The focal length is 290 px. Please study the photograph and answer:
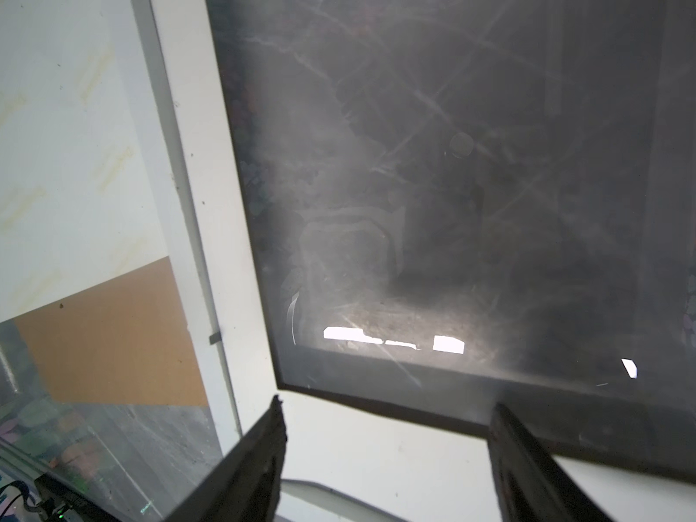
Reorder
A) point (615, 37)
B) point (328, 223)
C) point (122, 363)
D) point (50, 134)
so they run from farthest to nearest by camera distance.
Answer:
point (122, 363)
point (50, 134)
point (328, 223)
point (615, 37)

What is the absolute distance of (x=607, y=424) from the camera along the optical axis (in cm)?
9.2

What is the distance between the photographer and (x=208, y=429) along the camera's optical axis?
0.222m

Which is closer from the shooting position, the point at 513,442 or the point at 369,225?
the point at 513,442

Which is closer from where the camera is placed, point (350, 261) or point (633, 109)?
point (633, 109)

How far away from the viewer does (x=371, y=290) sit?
0.125 m

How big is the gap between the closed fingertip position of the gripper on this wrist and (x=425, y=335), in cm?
3.7

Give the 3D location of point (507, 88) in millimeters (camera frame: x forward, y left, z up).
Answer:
(82, -49, 49)

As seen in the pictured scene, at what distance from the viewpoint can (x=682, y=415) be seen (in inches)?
3.18

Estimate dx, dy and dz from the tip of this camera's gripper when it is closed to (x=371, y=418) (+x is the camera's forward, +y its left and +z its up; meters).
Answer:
(0.039, -0.001, -0.019)

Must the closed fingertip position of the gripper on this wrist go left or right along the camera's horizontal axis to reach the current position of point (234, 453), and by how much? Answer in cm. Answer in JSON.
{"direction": "left", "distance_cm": 3.8}

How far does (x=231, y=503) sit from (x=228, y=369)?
0.092 metres

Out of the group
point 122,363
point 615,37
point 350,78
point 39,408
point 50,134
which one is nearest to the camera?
point 615,37

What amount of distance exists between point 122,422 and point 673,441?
373 millimetres

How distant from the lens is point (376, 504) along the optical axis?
0.141 metres

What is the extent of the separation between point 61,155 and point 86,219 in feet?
0.128

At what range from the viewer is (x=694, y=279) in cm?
7.1

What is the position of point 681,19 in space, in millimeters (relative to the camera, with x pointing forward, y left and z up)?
(60, -82, 56)

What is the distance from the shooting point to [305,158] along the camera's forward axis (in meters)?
0.123

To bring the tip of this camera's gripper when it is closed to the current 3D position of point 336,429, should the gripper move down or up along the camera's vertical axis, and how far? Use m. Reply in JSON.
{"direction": "down", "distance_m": 0.027}

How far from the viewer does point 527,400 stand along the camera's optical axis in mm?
104

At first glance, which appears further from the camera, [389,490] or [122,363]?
[122,363]

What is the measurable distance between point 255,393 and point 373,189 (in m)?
0.111

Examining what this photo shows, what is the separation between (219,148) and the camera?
0.127 metres

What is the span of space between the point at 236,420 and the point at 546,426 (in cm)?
14.3

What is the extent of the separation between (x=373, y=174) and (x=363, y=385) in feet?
0.299

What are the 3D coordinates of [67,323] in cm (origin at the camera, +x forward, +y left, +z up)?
(28.1, 23.4, -4.9)
